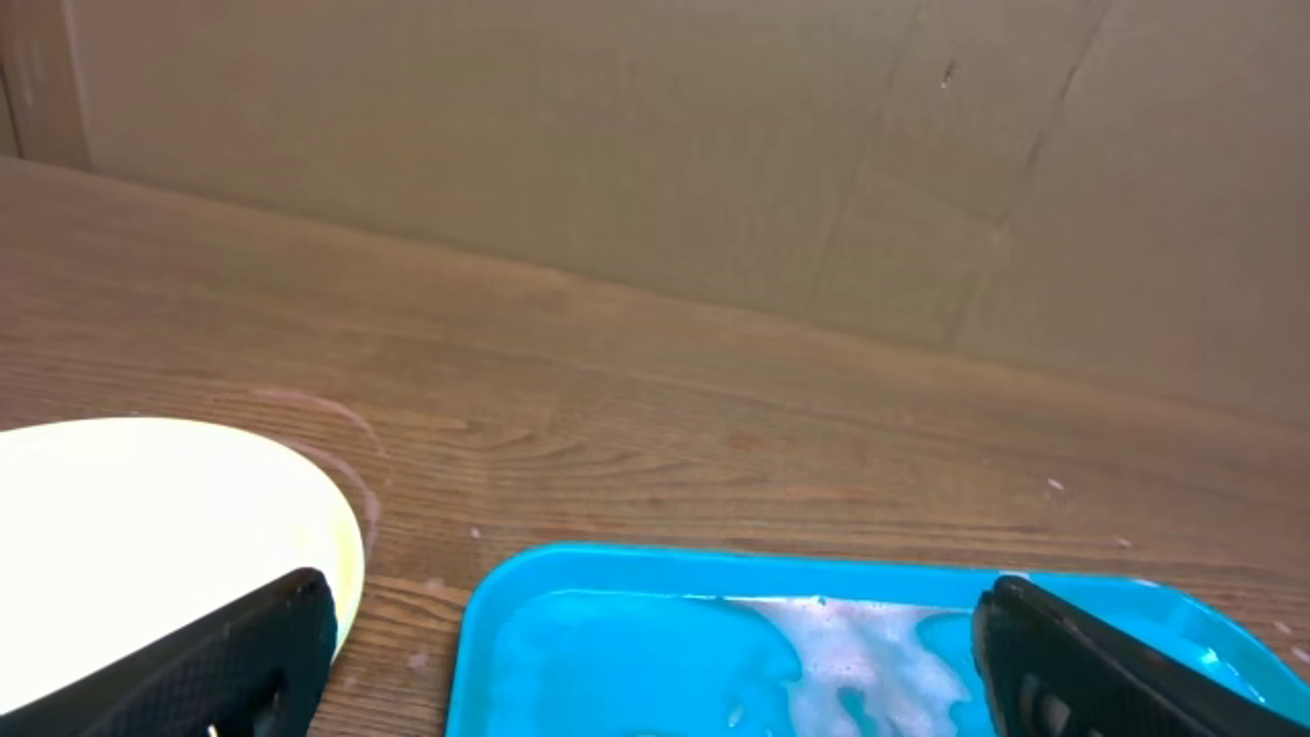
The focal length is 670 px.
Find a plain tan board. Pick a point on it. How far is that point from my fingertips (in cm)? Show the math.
Where the fingertips would meet: pixel (652, 606), depth ≈ 9.5 cm
Plain tan board: pixel (610, 140), depth ≈ 56.9 cm
Ahead = object depth − fingertip depth = 56.9 − 9.5 = 47.4 cm
Right of the fingertips ≈ -4.0 cm
Down from the fingertips ≈ -23.1 cm
Total distance = √(ahead² + right² + down²) = √(47.4² + (-4.0)² + (-23.1)²) = 52.9 cm
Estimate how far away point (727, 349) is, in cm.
55.2
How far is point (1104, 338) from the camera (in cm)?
64.8
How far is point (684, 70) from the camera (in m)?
0.54
